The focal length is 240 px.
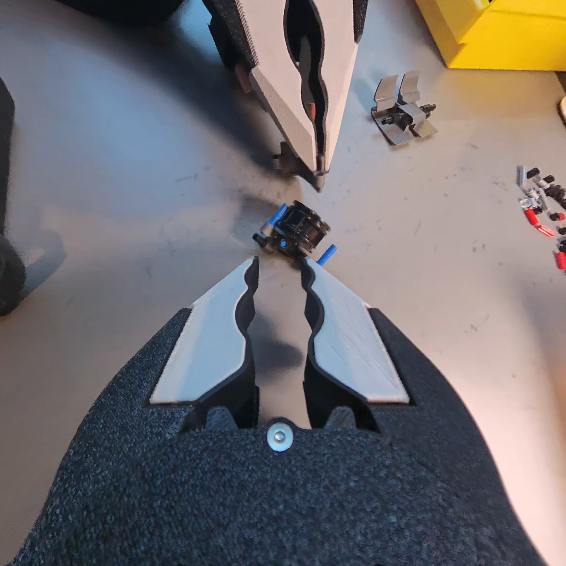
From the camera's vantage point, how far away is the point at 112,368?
0.431ft

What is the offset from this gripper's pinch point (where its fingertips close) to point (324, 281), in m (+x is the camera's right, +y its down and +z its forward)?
(0.019, 0.014, -0.042)

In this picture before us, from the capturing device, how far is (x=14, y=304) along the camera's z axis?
5.04 inches

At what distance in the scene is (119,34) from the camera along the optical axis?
187 mm

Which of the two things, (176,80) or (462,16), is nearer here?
(176,80)

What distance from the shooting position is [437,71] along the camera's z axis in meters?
0.255

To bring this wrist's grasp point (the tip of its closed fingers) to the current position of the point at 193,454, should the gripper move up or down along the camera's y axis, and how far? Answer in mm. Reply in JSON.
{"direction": "down", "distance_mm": 50}

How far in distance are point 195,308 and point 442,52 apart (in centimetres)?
37.2

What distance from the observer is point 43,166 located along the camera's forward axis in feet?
0.495

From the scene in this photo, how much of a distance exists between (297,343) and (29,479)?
14.7cm

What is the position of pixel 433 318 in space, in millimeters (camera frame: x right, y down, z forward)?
(114, 27, 179)

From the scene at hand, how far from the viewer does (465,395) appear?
169 mm

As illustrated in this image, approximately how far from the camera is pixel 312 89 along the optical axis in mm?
142

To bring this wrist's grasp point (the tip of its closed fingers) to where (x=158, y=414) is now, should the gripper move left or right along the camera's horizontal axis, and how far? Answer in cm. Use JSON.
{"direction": "left", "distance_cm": 3.1}

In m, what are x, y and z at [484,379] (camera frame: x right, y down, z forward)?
(0.148, 0.071, 0.175)

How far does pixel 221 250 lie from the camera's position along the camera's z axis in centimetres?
16.1

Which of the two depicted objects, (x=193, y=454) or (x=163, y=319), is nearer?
(x=193, y=454)

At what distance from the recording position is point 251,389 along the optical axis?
79 mm

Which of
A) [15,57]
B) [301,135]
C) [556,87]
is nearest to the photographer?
[301,135]

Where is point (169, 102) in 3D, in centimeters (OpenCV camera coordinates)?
(-8.6, -13.7, 18.1)

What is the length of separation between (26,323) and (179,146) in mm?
144

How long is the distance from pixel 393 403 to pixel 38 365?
0.170 meters

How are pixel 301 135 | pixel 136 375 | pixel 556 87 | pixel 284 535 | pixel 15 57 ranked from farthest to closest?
pixel 556 87
pixel 15 57
pixel 301 135
pixel 136 375
pixel 284 535

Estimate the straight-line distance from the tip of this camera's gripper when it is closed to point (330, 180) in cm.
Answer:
8.8

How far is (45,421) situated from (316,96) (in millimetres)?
230

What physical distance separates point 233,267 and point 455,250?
7.22 inches

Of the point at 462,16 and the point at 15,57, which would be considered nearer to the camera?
the point at 15,57
